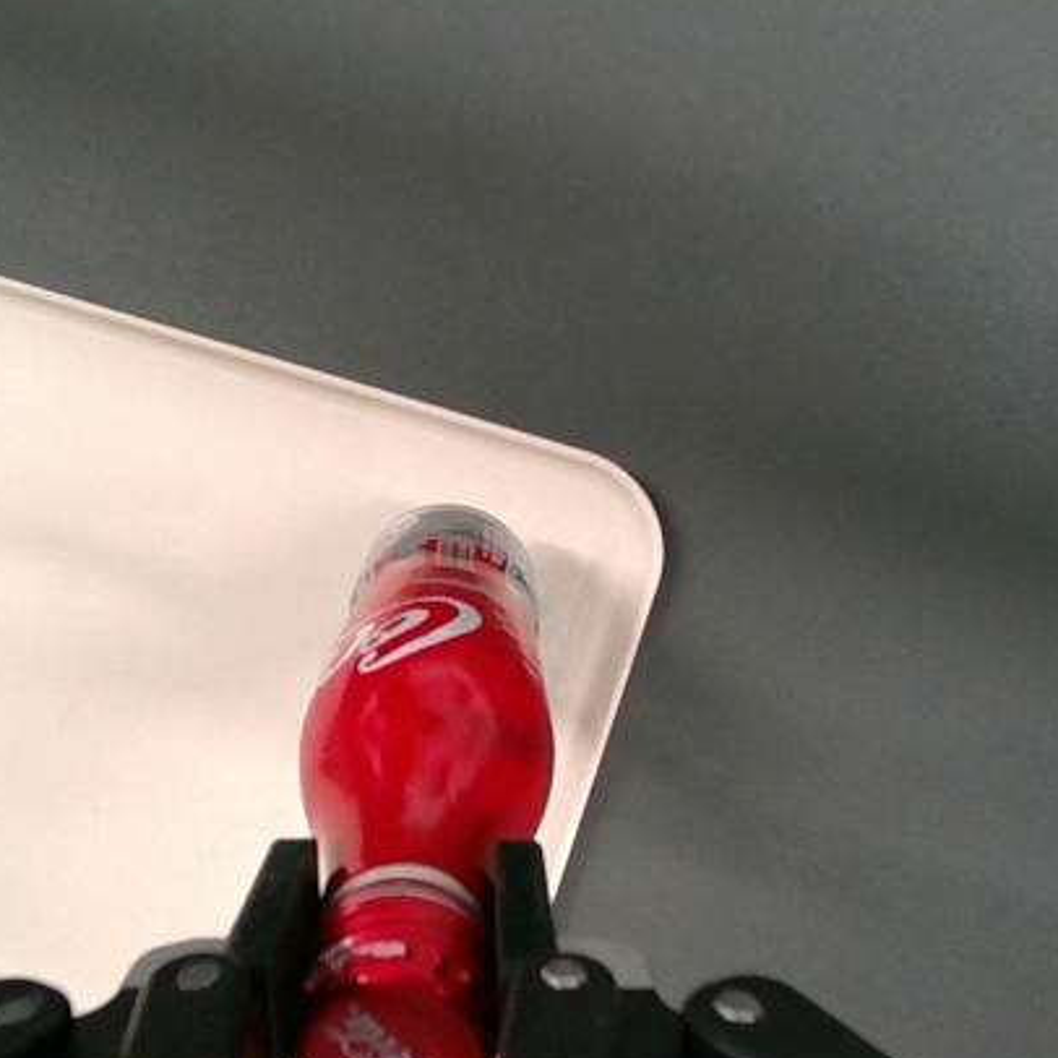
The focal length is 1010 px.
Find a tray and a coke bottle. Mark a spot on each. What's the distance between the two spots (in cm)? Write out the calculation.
Tray: pixel (1, 605), depth ~ 38.5 cm
Coke bottle: pixel (423, 720), depth ~ 16.9 cm
Gap across the image ~ 16.9 cm
Depth gap = 38.5 - 16.9 = 21.6 cm
Straight-line distance = sqrt(gap across the image**2 + depth gap**2) = sqrt(16.9**2 + 21.6**2) = 27.4 cm
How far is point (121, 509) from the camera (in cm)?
37.6
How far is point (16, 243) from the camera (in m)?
0.375
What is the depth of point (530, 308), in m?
0.352
